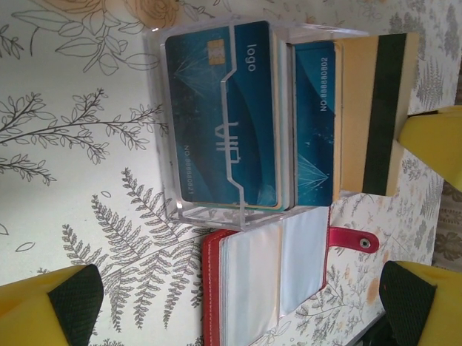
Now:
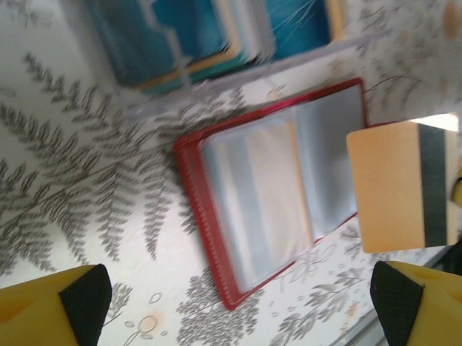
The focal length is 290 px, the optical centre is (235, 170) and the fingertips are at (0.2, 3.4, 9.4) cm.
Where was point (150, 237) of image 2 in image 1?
[167, 309]
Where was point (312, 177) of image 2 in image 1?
[287, 269]
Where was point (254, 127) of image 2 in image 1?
[258, 230]
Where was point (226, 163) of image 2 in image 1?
[235, 255]
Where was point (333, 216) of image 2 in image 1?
[295, 300]
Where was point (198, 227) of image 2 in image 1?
[202, 302]
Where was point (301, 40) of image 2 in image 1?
[312, 197]
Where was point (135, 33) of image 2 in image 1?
[212, 176]
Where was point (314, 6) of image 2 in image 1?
[324, 182]
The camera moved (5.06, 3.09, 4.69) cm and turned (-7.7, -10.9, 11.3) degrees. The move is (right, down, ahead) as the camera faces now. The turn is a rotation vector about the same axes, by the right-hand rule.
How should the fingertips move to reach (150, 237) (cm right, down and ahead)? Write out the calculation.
Match in image 1: (167, 309)
Lens distortion: small
With the camera's turn undone = (167, 309) rotated by (7.7, 10.9, -11.3) degrees = (248, 266)
Parallax in x = 248 - 150 = 98 px
Pixels from centre = 248 - 235 = 13 px
Depth = (focal length * move right - pixels from centre * move ahead) / parallax = (290 * 5.06 - 13 * 4.69) / 98 = (1467.4 - 60.97) / 98 = 1406.43 / 98 = 14.4 cm
Right of the camera = (x - centre x) * depth / focal length = (150 - 235) * 14.4 / 290 = -4.2 cm
Down from the camera = (y - centre y) * depth / focal length = (237 - 170) * 14.4 / 290 = 3.3 cm
Offset = (right, down, depth) - fingertips = (-4.2, 3.3, 14.4) - (0.2, 3.4, 9.4) = (-4.4, -0.1, 5.0) cm
If I closed now, would that point be between the fingertips? no
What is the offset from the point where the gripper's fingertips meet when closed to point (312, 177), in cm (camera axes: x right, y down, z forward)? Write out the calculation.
Match in image 1: (287, 269)
Lens distortion: small
With the camera's turn undone = (287, 269) rotated by (7.7, 10.9, -11.3) degrees = (359, 214)
Parallax in x = 359 - 312 = 47 px
Pixels from centre = 359 - 235 = 124 px
Depth = (focal length * move right - pixels from centre * move ahead) / parallax = (290 * 5.06 - 124 * 4.69) / 47 = (1467.4 - 581.56) / 47 = 885.84 / 47 = 18.8 cm
Right of the camera = (x - centre x) * depth / focal length = (312 - 235) * 18.8 / 290 = 5.0 cm
Down from the camera = (y - centre y) * depth / focal length = (177 - 170) * 18.8 / 290 = 0.5 cm
Offset = (right, down, depth) - fingertips = (5.0, 0.5, 18.8) - (0.2, 3.4, 9.4) = (4.8, -2.9, 9.4) cm
If I closed now, would that point be between the fingertips? no
